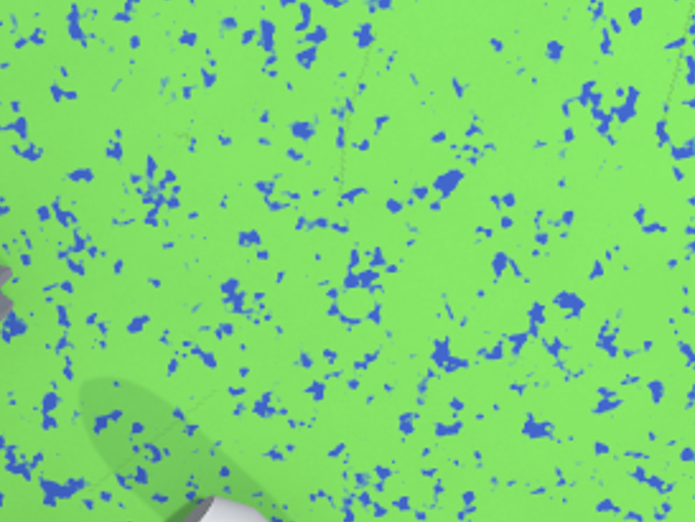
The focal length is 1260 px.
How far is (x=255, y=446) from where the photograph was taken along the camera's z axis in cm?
23.3

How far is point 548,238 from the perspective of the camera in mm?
220

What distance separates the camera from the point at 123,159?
0.220m

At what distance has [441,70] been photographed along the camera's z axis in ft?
0.699

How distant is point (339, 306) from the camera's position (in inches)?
8.86
